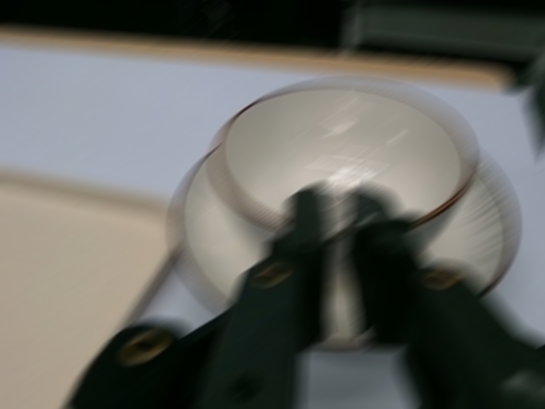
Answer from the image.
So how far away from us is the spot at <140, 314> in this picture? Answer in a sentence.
It's about 19.2 cm away.

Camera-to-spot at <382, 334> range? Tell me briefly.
Estimated at 8.0 cm.

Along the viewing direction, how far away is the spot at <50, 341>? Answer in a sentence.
Its depth is about 18.5 cm.

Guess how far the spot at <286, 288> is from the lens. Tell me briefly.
6.8 cm from the camera.

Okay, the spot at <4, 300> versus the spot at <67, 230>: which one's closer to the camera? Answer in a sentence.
I'd say the spot at <4, 300>.

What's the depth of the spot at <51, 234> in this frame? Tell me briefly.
23.5 cm, roughly.

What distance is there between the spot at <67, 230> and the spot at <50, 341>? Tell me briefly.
Roughly 7.3 cm in a straight line.

